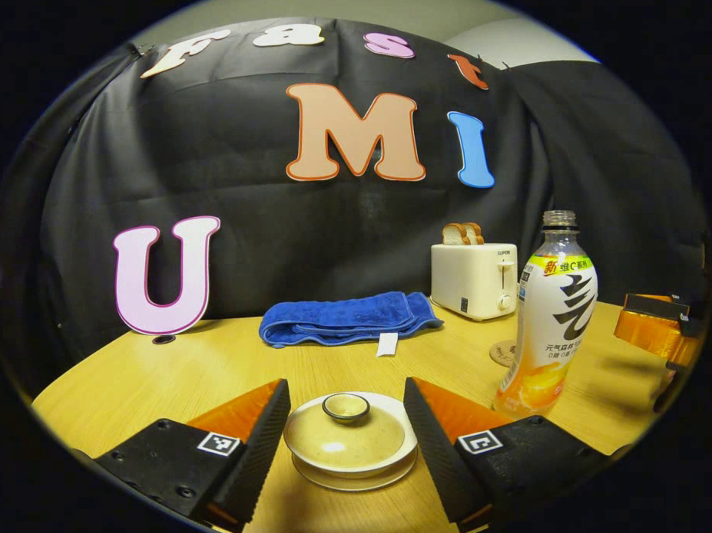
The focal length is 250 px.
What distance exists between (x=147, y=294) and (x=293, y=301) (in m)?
0.394

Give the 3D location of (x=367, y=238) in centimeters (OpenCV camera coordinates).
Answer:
(3.0, -8.0, 62.2)

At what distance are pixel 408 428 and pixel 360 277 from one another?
1.767 feet

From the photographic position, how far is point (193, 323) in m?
0.441

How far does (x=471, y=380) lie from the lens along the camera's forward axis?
247mm

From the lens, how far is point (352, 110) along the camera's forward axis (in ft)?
1.678

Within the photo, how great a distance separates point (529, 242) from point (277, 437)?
1102 mm

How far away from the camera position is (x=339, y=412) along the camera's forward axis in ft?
0.360

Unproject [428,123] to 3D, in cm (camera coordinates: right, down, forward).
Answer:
(22.7, -50.0, 61.5)

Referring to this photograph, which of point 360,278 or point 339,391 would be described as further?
point 360,278

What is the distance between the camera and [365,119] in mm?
529

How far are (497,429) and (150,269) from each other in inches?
29.00

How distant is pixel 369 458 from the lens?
0.087m

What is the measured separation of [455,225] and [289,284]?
440mm

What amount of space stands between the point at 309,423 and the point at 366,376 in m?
0.191

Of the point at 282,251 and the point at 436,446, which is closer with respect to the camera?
the point at 436,446

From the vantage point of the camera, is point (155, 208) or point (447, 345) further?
point (155, 208)

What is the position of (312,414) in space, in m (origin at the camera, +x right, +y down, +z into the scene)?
(-0.024, 0.098, 0.118)

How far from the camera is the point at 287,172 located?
490mm

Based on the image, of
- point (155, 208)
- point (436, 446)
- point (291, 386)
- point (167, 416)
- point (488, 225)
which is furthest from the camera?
point (488, 225)

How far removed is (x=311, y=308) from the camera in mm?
517

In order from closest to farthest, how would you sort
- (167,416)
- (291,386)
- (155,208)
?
(167,416), (291,386), (155,208)

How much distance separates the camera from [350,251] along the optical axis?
0.622 meters
